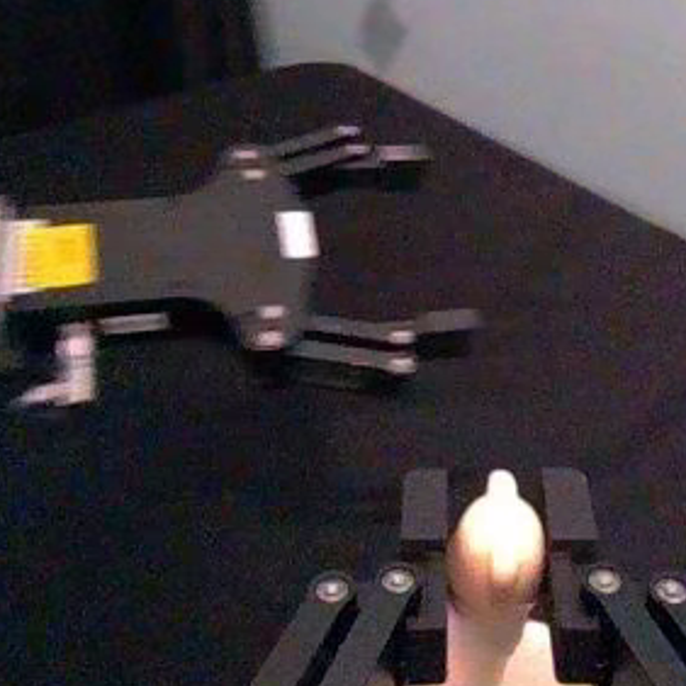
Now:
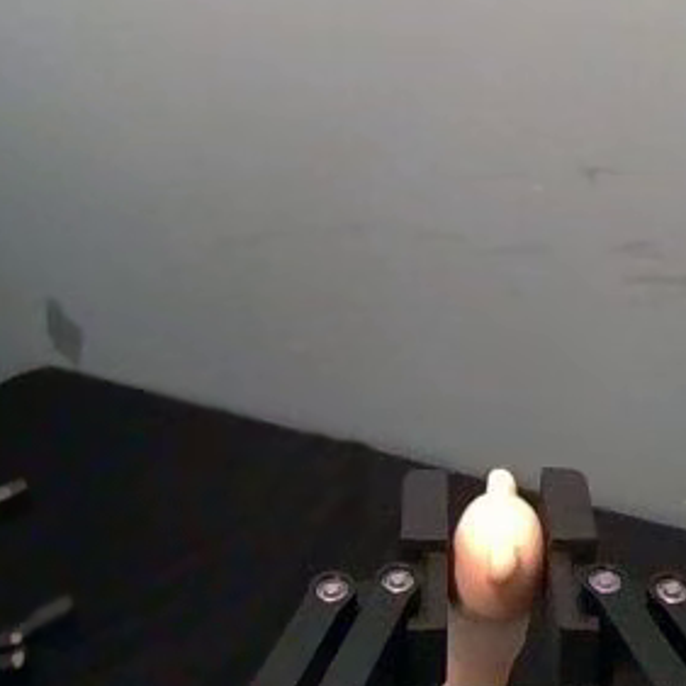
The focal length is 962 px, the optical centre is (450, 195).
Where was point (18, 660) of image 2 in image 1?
[401, 366]
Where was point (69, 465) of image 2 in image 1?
hidden
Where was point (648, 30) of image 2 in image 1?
out of view
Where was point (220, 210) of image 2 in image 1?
out of view
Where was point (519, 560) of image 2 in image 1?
moved
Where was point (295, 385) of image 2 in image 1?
[674, 167]
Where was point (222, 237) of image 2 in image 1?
out of view
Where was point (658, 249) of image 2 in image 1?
out of view
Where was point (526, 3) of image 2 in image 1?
out of view
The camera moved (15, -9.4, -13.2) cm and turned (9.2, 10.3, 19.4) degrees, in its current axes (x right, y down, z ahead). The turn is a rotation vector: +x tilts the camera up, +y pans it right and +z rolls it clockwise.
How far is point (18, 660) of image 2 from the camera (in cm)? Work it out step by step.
Match in image 1: (401, 366)
Lens distortion: small
Without the rotation = (401, 366) rotated by (-9.2, -10.3, -19.4) degrees = (313, 572)
Parallax in x = 313 - 18 = 295 px
Pixels from centre = 313 - 450 = -137 px
Depth = (focal length * move right - pixels from centre * move ahead) / parallax = (962 * 15 - (-137) * (-13.2)) / 295 = (14430 - 1808.4) / 295 = 12621.6 / 295 = 42.8 cm
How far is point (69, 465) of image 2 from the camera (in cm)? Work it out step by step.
Match in image 1: hidden, so can't triangulate
Depth ≈ 76.9 cm
